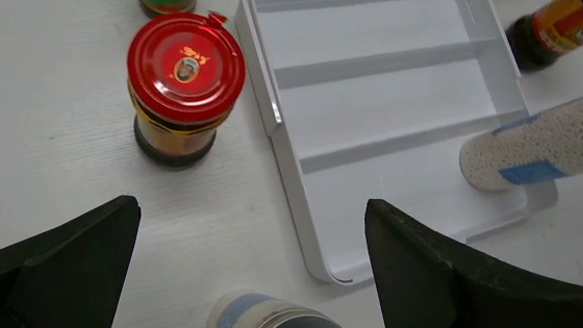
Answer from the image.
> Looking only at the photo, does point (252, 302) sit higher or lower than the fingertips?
lower
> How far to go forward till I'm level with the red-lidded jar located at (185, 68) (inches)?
3.9
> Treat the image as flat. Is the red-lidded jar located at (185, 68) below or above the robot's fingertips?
above
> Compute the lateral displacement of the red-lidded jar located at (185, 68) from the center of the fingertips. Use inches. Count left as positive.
1.5
